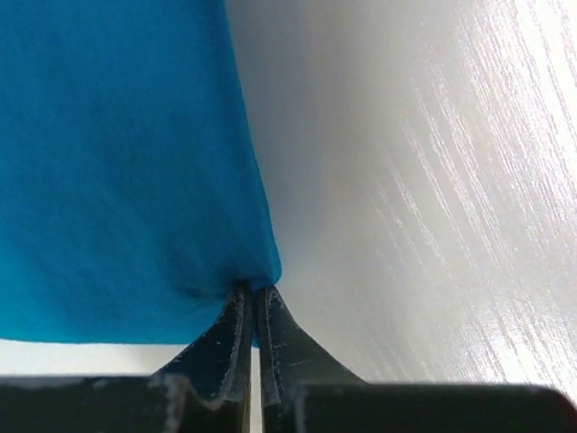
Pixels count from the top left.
Who's farther from the camera here, pixel (196,286) or pixel (166,110)?
Pixel (196,286).
Say the depth of pixel (482,182).
127 mm.
Say the depth of pixel (77,47).
130 mm.
Distance between pixel (166,110) and pixel (196,286) please
61 mm.
Find the depth of pixel (186,64).
126 mm.
I need to know: is pixel (565,60) over 50 mm from the camera? Reply YES or NO.
YES.
how far between pixel (186,64) and pixel (482,182)
86 mm.
